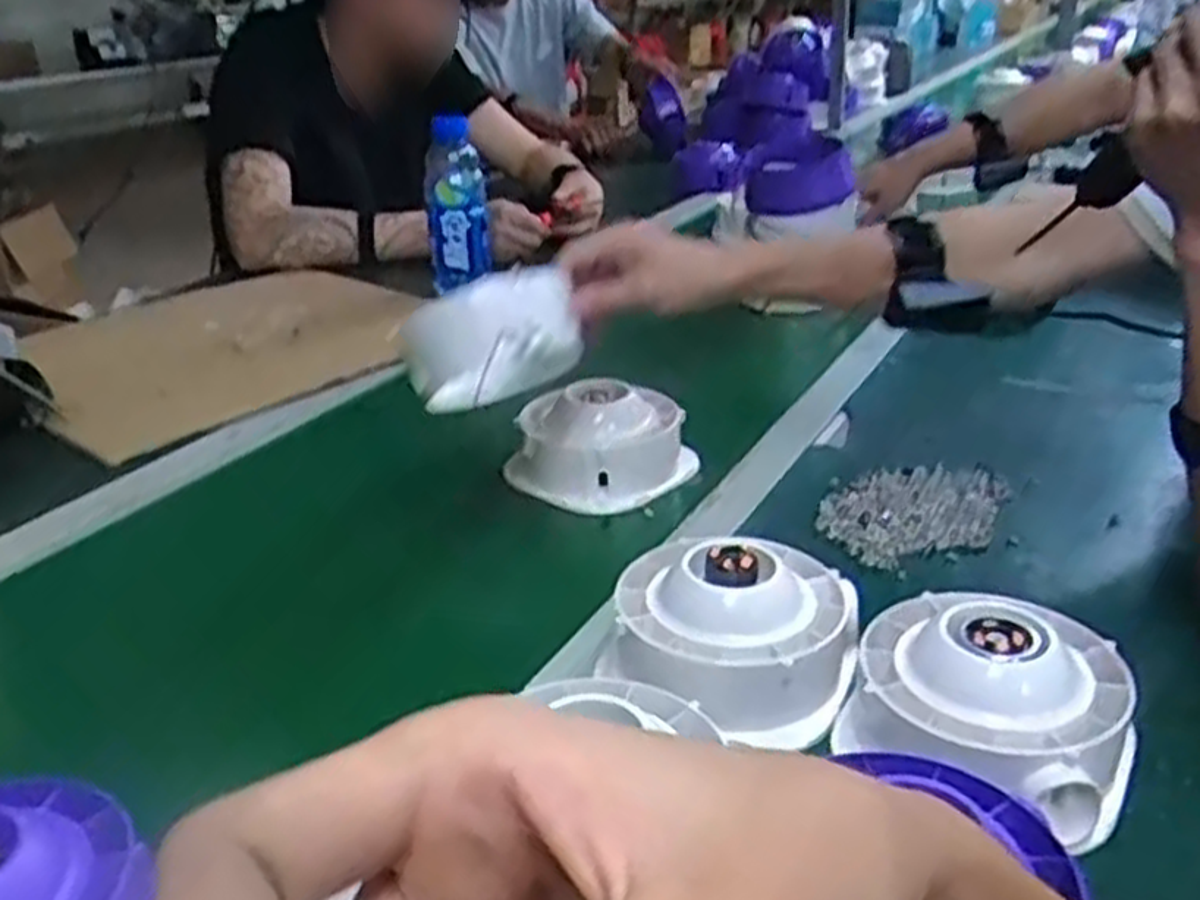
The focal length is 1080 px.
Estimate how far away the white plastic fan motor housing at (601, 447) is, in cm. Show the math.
Opposite edges: (502, 466), (699, 466)
Physical span ≈ 15.9 cm
Span in the image = 699 − 502 = 197 px
Depth = focal length × physical span / span in the image = 1080 × 15.9 / 197 = 87.2 cm
